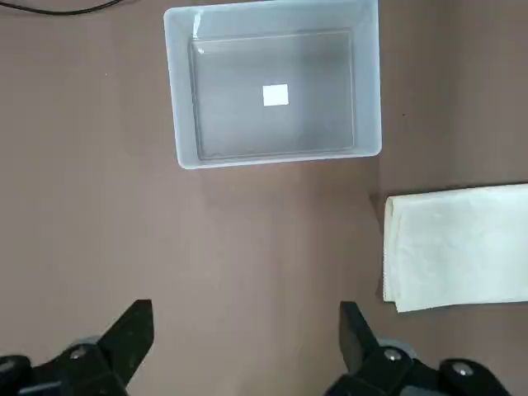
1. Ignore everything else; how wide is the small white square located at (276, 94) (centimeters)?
around 4.7 centimeters
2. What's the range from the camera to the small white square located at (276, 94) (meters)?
around 0.590 meters
